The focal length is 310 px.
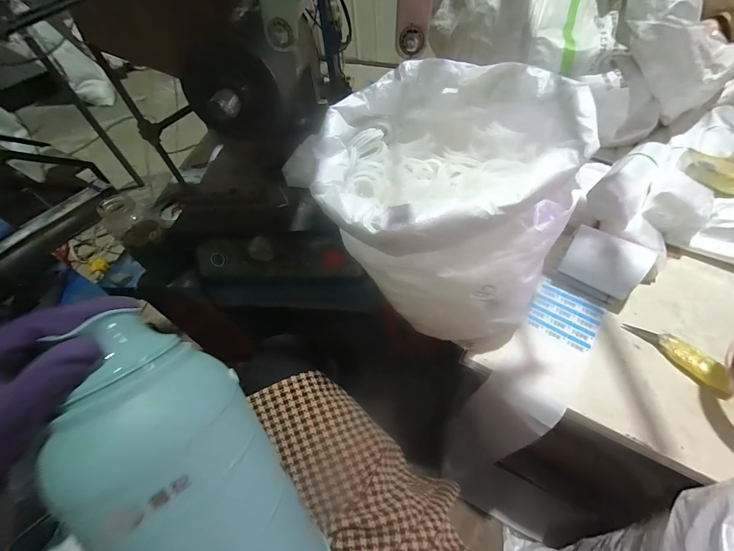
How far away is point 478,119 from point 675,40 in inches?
16.49

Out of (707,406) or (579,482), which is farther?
(579,482)

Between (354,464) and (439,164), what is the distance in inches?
19.67

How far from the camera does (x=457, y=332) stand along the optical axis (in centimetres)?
50.6

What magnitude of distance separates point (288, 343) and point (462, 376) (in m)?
0.622

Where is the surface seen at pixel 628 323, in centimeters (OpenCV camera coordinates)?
(44.9, 8.2, 52.8)

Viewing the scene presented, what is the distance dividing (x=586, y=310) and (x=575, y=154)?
0.304m

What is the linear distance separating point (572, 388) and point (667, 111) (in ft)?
2.172

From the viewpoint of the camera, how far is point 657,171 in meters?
0.623

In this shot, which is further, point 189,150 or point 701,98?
point 189,150

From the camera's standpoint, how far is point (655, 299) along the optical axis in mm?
547

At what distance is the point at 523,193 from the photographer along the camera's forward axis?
37.1cm

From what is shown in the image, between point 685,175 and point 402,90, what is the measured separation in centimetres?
57.4

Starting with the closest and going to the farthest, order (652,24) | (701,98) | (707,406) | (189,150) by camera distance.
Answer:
(707,406) < (652,24) < (701,98) < (189,150)

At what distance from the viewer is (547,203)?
426 mm

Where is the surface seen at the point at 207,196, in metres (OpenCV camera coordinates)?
(-0.307, -0.152, 0.594)

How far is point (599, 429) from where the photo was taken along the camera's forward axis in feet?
1.474

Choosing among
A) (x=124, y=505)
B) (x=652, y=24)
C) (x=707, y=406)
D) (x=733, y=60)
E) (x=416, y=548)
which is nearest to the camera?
(x=124, y=505)

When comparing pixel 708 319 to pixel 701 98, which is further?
pixel 701 98

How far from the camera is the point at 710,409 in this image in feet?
1.451

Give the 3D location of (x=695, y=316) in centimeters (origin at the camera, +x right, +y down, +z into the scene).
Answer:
(54.4, 6.8, 51.1)

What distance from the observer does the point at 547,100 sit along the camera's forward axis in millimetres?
436

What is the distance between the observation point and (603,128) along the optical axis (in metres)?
0.700
